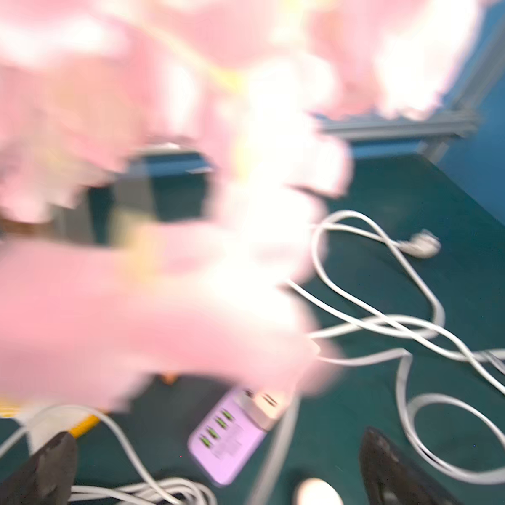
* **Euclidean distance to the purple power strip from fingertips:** 20.2 cm
